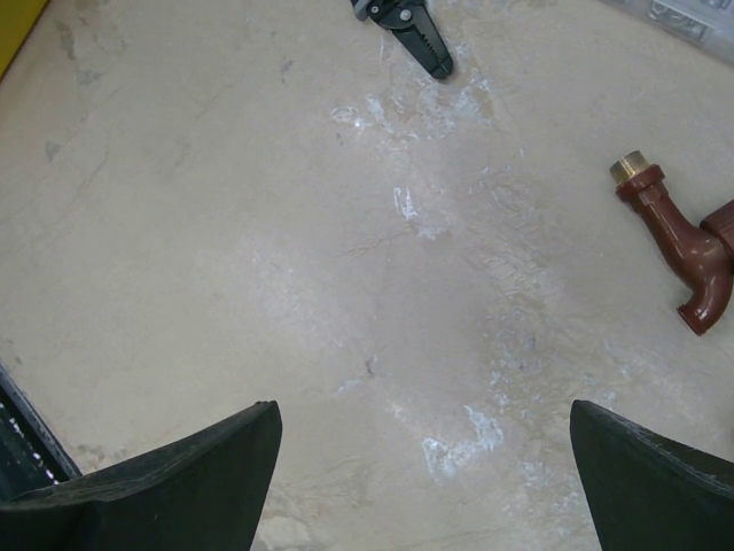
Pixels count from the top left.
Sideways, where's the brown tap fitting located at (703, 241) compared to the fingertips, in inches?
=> 6.1 inches to the right, roughly.
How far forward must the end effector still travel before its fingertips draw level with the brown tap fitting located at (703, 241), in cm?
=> Something like 13.0 centimetres.
